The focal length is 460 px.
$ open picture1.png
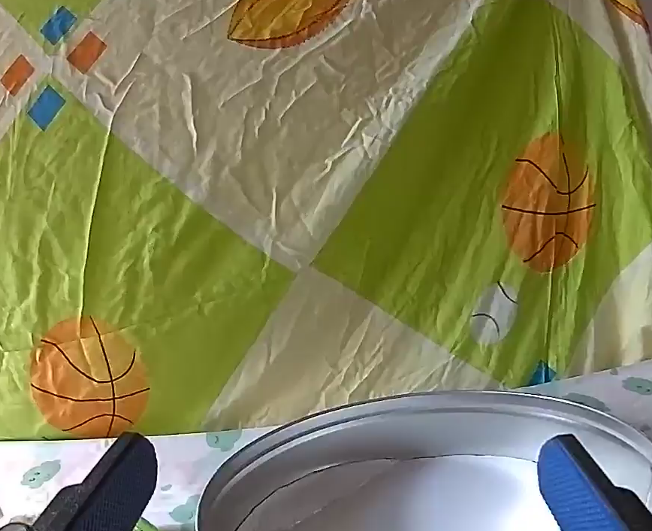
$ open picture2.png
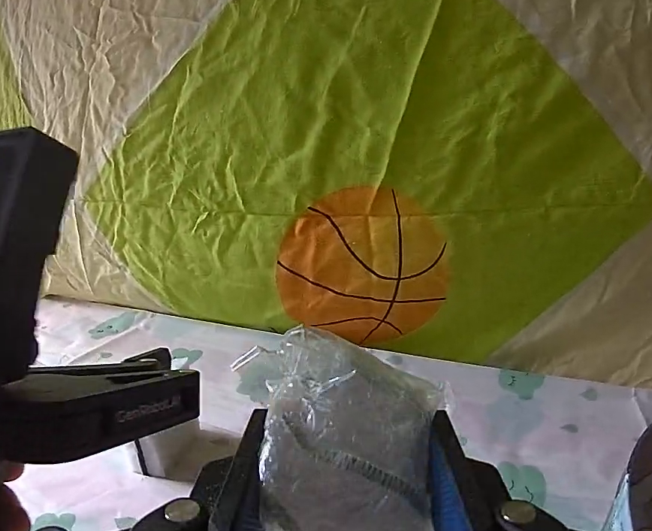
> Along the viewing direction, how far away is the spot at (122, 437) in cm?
14
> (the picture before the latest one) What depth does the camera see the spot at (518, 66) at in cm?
48
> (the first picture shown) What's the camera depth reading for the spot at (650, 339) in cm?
50
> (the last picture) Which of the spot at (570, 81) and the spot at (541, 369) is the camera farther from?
spot at (541, 369)
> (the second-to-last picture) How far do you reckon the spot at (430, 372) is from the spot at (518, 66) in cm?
38
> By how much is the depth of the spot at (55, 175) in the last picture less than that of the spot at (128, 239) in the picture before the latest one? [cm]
31
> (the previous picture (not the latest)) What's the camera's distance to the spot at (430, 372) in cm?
50
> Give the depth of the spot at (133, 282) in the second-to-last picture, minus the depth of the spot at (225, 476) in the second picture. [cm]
35
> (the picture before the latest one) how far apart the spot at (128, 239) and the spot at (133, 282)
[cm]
4
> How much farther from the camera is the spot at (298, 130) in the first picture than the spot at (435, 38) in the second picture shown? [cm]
14
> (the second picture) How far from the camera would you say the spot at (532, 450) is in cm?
27
